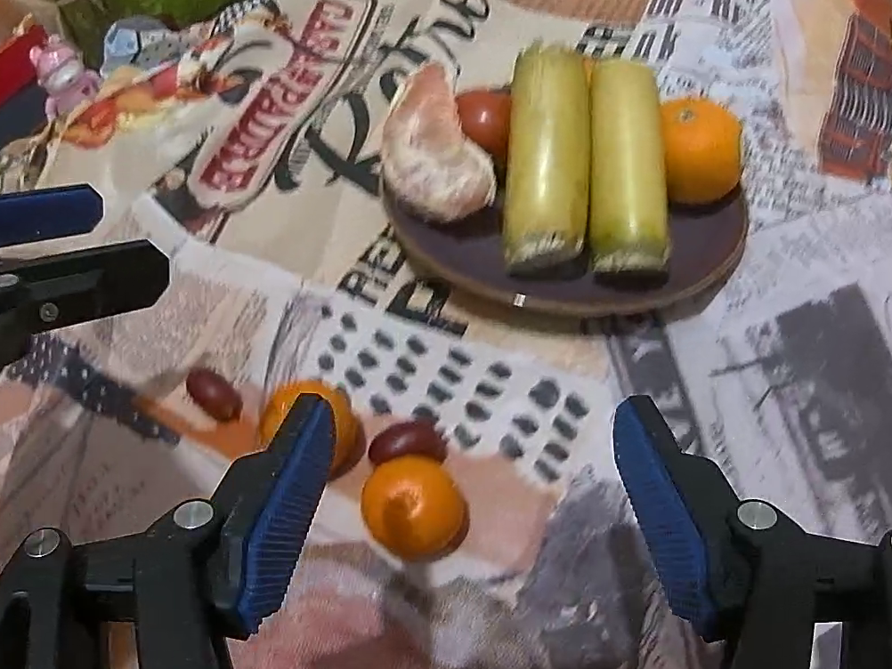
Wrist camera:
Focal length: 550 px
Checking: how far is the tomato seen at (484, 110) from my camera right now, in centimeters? around 27.4 centimeters
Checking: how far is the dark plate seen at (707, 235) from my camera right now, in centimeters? around 25.8 centimeters
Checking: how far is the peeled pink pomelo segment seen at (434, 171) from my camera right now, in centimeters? around 25.6 centimeters
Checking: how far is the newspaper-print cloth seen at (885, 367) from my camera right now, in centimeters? around 19.9 centimeters
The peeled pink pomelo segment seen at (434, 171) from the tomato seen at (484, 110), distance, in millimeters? around 47 millimeters
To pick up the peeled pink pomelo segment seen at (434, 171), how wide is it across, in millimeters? around 45 millimeters
